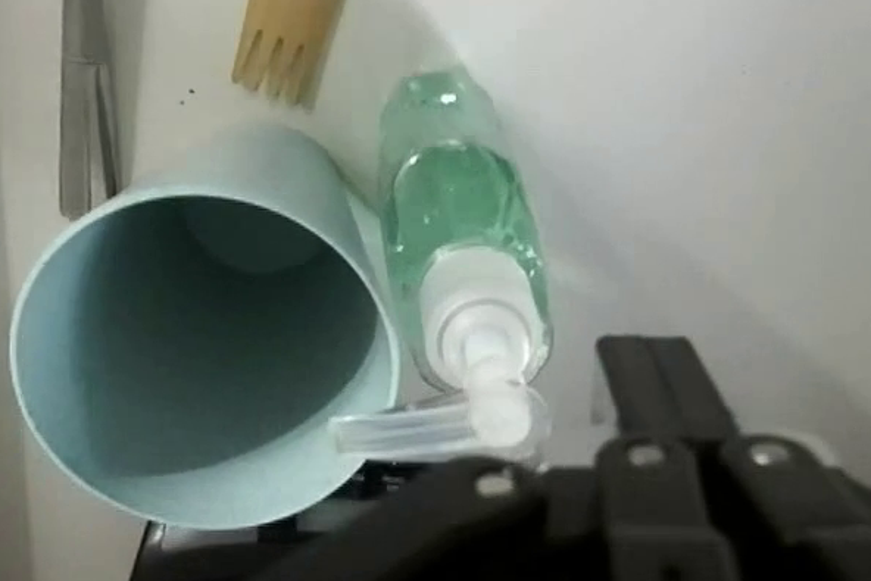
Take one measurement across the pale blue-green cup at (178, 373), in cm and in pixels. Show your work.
Actual size ≈ 9.1 cm
Endpoints: (54, 456), (367, 247)
Apparent size = √((367 − 54)² + (456 − 247)²) = 376 px
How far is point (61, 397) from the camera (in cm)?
26.4
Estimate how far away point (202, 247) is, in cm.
37.4
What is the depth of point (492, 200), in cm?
24.5
